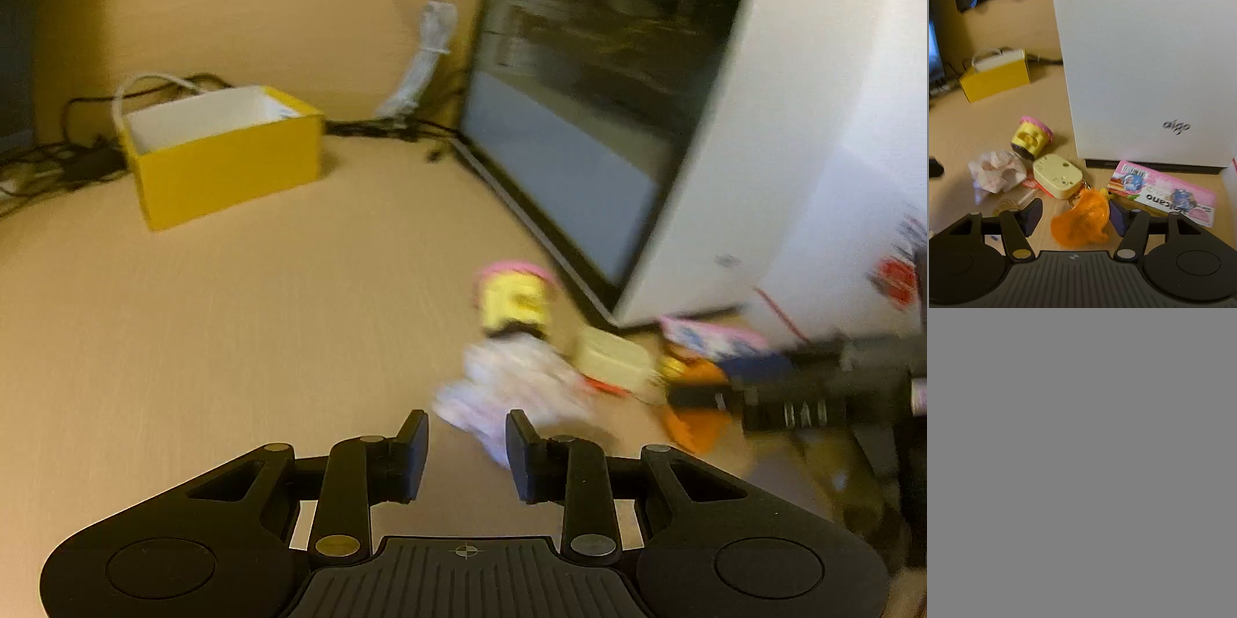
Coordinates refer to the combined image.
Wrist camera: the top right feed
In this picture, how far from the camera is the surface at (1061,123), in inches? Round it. 8 in
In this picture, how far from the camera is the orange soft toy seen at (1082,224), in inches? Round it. 5 in
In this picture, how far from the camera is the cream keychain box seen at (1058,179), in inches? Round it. 5 in
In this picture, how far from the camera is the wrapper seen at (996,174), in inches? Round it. 6 in
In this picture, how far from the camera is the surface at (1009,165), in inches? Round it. 6 in
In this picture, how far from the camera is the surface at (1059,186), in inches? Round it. 5 in
